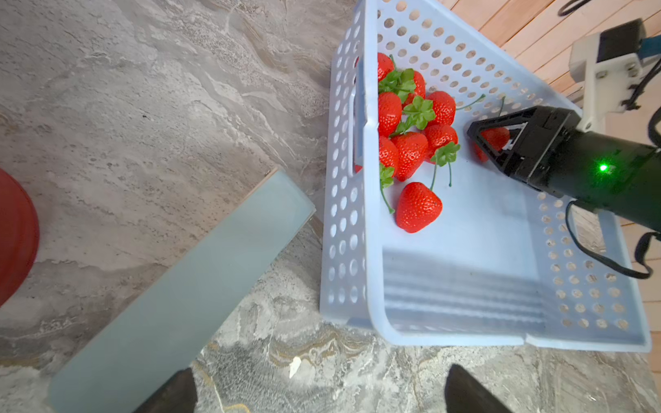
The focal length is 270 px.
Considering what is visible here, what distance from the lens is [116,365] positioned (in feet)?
0.297

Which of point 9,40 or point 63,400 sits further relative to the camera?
point 9,40

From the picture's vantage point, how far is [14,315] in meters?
0.123

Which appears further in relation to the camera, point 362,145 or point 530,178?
point 530,178

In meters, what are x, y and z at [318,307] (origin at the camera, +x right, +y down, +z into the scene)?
(-0.009, 0.071, 0.200)

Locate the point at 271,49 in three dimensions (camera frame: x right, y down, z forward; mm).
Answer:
(-53, -129, 248)

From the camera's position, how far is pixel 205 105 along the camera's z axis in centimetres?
20.3

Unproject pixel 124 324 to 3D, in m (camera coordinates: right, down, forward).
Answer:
(-0.077, 0.041, 0.096)

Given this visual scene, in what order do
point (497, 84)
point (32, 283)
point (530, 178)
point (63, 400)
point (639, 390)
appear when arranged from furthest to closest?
point (639, 390) → point (497, 84) → point (530, 178) → point (32, 283) → point (63, 400)

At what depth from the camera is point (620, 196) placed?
0.758ft

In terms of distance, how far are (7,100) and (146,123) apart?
65 mm

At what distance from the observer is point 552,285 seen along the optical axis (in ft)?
1.092

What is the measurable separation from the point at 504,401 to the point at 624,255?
0.189 meters

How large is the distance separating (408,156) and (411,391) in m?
0.187

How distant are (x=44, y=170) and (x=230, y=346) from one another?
0.460ft

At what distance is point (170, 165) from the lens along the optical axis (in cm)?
17.8

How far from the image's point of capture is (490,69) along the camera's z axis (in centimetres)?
28.4

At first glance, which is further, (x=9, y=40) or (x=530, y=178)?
(x=530, y=178)

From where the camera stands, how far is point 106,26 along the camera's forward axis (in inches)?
7.25

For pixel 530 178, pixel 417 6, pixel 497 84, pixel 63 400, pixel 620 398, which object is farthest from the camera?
pixel 620 398

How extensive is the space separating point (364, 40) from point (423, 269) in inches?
7.34

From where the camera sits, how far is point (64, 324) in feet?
0.429

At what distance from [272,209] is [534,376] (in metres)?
0.342
